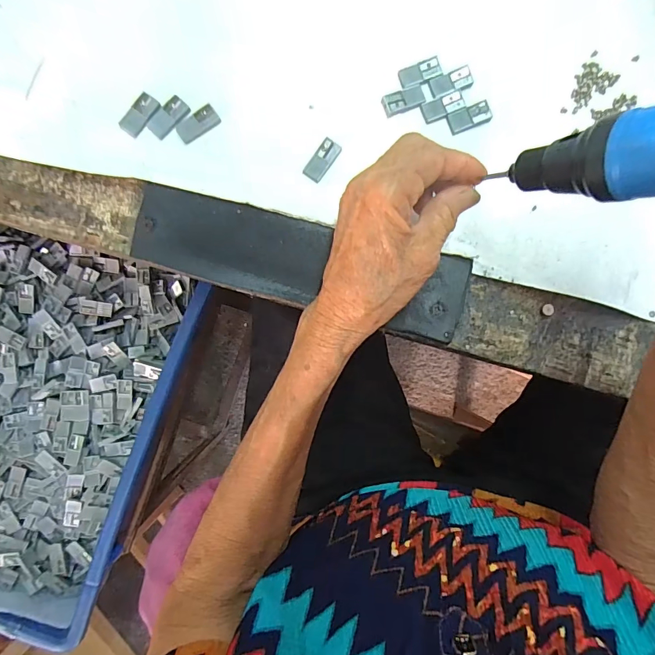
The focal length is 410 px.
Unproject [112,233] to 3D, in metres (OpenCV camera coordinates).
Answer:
(-0.141, -0.062, 0.266)

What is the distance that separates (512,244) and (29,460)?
455 mm

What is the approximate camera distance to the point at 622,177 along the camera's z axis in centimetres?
15.1

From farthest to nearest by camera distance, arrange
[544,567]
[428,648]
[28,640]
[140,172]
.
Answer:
[28,640] → [140,172] → [544,567] → [428,648]

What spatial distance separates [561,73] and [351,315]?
0.762ft

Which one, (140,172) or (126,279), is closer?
(140,172)

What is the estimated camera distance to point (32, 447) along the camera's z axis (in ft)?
1.257

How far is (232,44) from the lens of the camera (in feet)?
0.947

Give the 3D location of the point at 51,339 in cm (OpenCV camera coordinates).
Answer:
(-25.9, 1.1, 38.2)

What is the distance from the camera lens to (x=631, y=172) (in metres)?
0.148

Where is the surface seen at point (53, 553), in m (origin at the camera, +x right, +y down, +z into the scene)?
(-0.265, 0.218, 0.393)

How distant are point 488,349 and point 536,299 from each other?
48mm

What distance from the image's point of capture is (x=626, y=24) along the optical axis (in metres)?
0.281

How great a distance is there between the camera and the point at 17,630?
14.71 inches

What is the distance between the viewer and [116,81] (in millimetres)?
272

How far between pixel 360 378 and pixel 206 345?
216 millimetres

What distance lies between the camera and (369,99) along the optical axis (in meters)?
0.275

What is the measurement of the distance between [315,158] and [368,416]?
8.32 inches

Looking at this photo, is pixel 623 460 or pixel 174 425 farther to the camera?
pixel 174 425

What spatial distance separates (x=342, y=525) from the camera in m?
0.271

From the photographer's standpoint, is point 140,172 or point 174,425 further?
point 174,425

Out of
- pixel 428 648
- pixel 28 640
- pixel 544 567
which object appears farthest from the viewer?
pixel 28 640

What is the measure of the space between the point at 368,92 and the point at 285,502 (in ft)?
0.899
